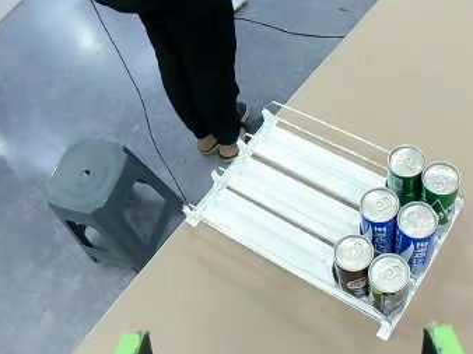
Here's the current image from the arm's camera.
1. Tallying items from right to left across the image, does the grey stool @ (93, 183) get tallied before the blue can @ (416, 223)?
No.
2. If a robot used the blue can @ (416, 223)'s position as its estimate of where the grey stool @ (93, 183) is, which way would that estimate be off in the image, left or right?
Right.
